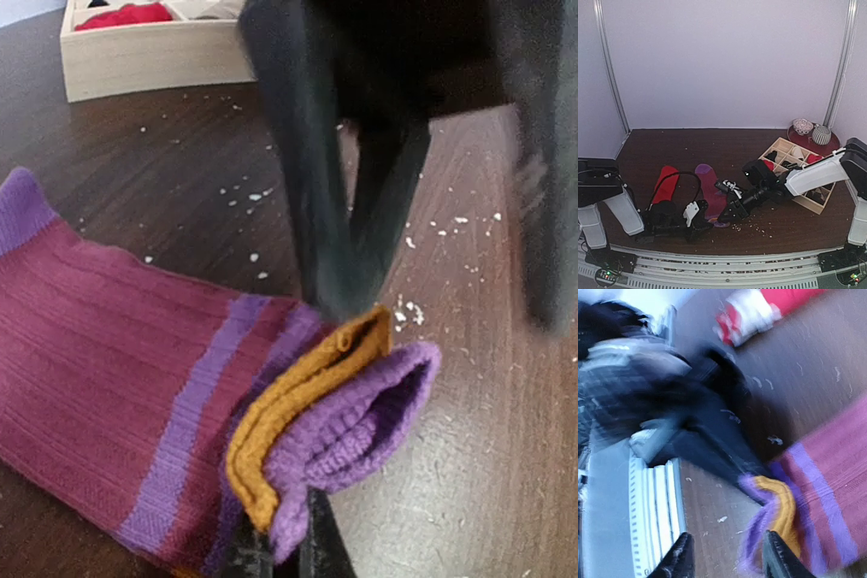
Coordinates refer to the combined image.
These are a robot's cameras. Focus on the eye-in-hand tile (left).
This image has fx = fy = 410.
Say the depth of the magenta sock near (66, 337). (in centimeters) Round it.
12cm
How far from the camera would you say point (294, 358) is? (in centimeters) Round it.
12cm
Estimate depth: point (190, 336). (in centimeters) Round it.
13cm
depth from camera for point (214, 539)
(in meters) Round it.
0.09m
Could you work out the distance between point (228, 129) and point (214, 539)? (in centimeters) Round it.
21cm
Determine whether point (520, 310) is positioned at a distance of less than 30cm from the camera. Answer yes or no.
Yes
